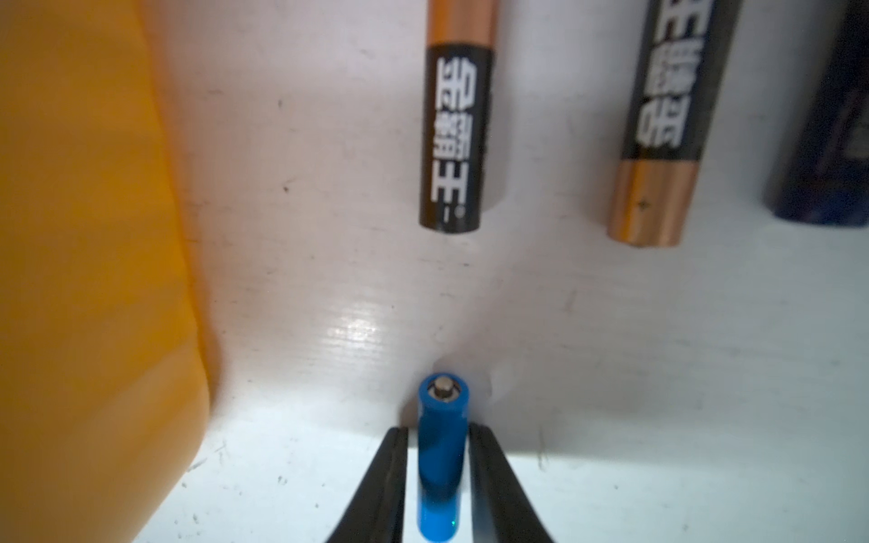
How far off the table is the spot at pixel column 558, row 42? It's 0.000 m up.
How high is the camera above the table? The camera is at 0.073 m.
